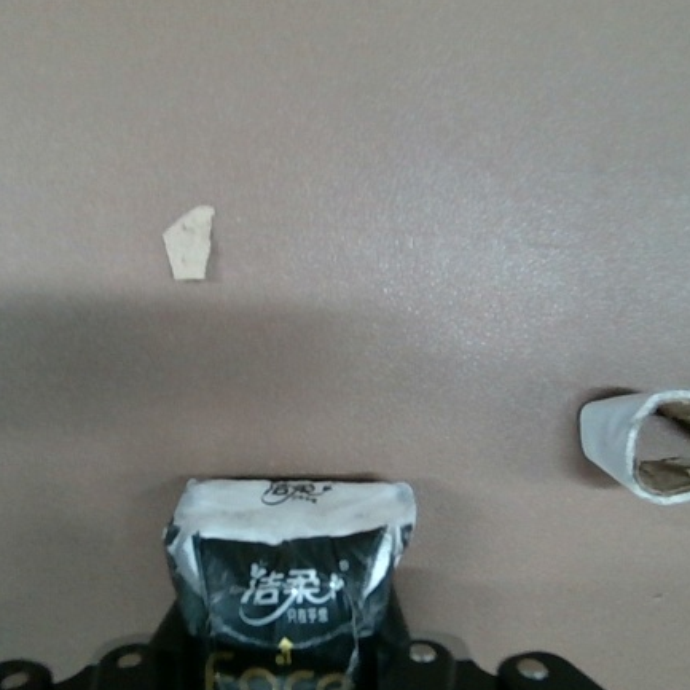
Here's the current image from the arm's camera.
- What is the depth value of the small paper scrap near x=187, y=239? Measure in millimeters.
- 145 millimeters
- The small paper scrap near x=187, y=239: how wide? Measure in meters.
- 0.011 meters
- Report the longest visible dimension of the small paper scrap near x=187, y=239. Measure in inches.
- 0.6 inches
